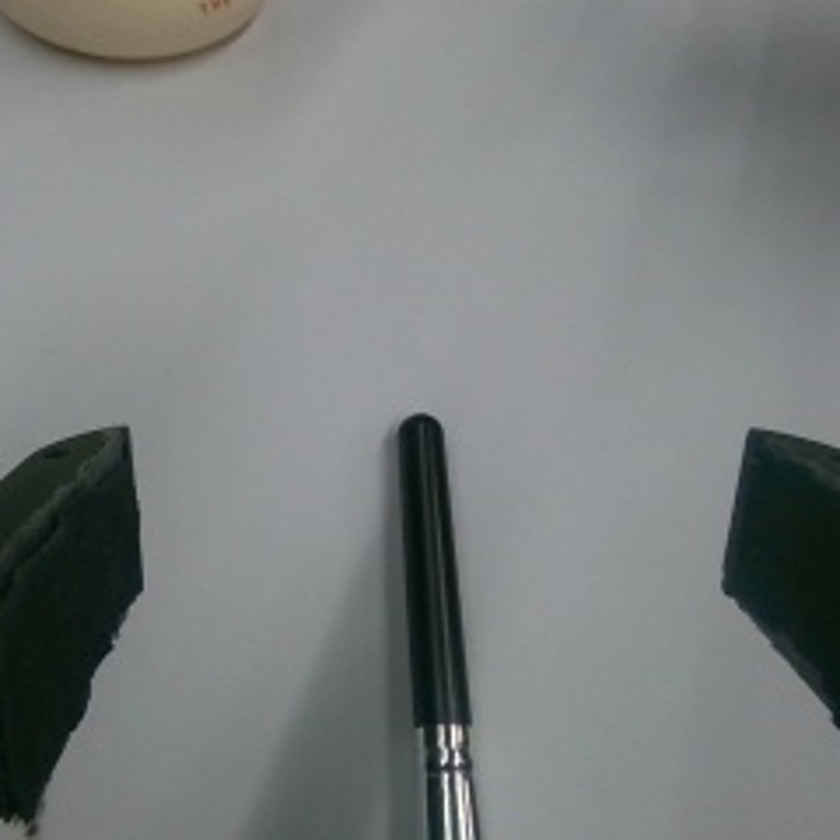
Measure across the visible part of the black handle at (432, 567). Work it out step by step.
Actual size ≈ 7.1 cm
Opposite edges: (422, 414), (443, 721)
Size in pixels = √((443 - 422)² + (721 - 414)²) = 308 px
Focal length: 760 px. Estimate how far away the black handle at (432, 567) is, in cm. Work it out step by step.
Depth = focal length · actual size / size in pixels = 760 · 7.1 / 308 = 17.5 cm
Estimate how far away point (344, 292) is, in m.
0.220
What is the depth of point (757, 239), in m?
0.251
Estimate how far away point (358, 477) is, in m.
0.191
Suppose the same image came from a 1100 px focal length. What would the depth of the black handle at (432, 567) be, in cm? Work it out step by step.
Depth = focal length · actual size / size in pixels = 1100 · 7.1 / 308 = 25.4 cm
